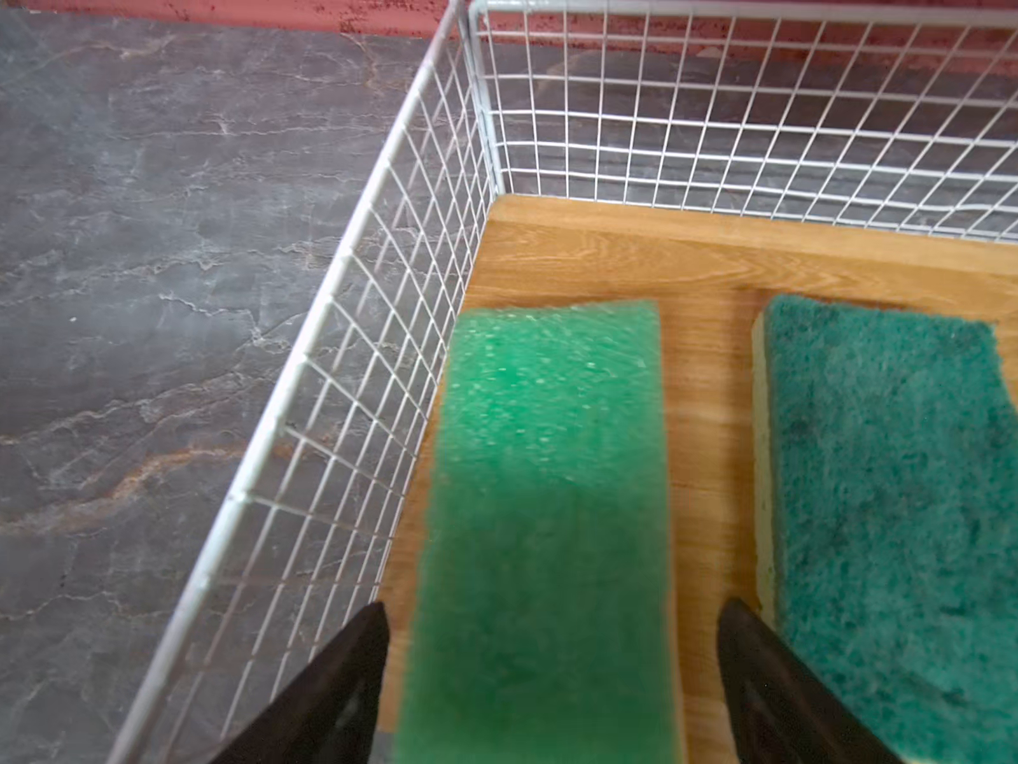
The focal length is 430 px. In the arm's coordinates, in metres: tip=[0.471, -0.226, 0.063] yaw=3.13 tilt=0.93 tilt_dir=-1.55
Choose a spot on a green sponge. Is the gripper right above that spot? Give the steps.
Green sponge: at (537, 677)
Where the gripper would land: (551, 626)
Gap right in the picture ≈ -0.004 m
Gap up in the picture ≈ -0.011 m
Picture right, in the arm's axes = (cos(yaw), sin(yaw)) = (cos(3.13), sin(3.13)) = (-1.000, 0.012)
Picture up, in the arm's axes = (-sin(yaw), cos(yaw)) = (-0.012, -1.000)
Move = gap right × picture right + gap up × picture up = -0.004 × (-1.000, 0.012) + (-0.011) × (-0.012, -1.000) = (0.004, 0.011) m
Target = tip + move = (0.471, -0.226) + (0.004, 0.011) = (0.475, -0.215) m
Length of the move = √(0.004² + 0.011²) = 0.012 m
Lined up (within 0.02 m)? 0.012 < 0.02, so yes
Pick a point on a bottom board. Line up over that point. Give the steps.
Bottom board: at (563, 253)
Where the gripper would land: (551, 626)
Gap right in the picture ≈ 0.005 m
Gap up in the picture ≈ 0.129 m
Picture right, in the arm's axes = (cos(yaw), sin(yaw)) = (cos(3.13), sin(3.13)) = (-1.000, 0.012)
Picture up, in the arm's axes = (-sin(yaw), cos(yaw)) = (-0.012, -1.000)
Move = gap right × picture right + gap up × picture up = 0.005 × (-1.000, 0.012) + 0.129 × (-0.012, -1.000) = (-0.007, -0.129) m
Target = tip + move = (0.471, -0.226) + (-0.007, -0.129) = (0.464, -0.355) m
Length of the move = √((-0.007)² + (-0.129)²) = 0.129 m
Lined up to begin with (within 0.02 m)? 0.129 ≥ 0.02, so no
